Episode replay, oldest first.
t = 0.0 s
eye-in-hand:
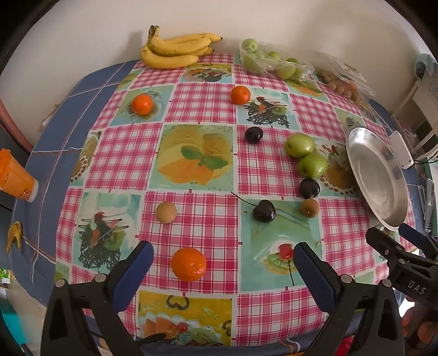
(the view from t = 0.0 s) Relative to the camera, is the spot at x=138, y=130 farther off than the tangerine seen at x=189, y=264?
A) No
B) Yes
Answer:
B
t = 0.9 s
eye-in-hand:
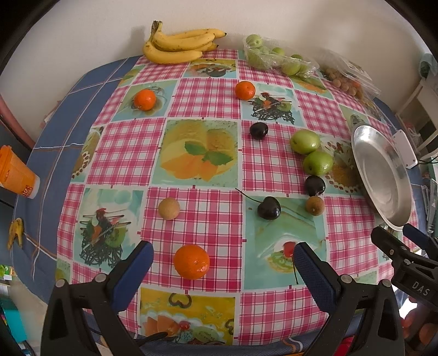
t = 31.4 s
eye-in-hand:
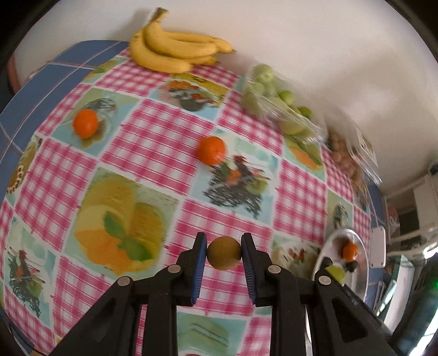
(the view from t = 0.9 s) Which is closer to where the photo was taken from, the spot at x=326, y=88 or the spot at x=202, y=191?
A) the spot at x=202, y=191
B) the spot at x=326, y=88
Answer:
A
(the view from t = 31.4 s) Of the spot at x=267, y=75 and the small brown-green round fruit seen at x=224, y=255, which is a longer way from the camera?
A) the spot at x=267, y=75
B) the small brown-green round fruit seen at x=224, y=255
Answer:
A
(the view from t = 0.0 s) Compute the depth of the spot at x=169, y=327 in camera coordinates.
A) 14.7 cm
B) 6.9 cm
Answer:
A
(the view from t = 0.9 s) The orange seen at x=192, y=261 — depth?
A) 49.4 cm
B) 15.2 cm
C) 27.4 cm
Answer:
B
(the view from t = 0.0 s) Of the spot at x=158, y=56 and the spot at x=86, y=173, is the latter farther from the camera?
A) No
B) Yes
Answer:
A
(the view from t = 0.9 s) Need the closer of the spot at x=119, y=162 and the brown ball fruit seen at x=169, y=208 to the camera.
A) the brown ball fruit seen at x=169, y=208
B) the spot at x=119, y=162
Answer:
A
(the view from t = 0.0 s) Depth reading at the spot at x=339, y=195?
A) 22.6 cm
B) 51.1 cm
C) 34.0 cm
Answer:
A
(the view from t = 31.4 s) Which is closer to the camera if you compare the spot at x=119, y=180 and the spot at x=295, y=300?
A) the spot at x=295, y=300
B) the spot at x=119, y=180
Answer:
A
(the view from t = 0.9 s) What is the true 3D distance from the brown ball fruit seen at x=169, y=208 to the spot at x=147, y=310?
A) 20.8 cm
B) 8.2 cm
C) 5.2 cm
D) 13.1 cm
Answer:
D
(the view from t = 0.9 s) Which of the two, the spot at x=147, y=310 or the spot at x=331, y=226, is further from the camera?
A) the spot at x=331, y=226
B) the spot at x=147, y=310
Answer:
A
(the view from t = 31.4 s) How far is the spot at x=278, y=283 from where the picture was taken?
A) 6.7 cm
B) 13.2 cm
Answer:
A
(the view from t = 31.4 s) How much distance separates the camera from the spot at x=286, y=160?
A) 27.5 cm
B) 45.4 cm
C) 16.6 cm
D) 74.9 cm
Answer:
A
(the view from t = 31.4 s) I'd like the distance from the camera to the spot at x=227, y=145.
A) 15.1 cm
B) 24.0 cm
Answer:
B
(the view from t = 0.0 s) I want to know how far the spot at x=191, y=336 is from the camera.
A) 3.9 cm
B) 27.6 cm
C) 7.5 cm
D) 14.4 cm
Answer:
D
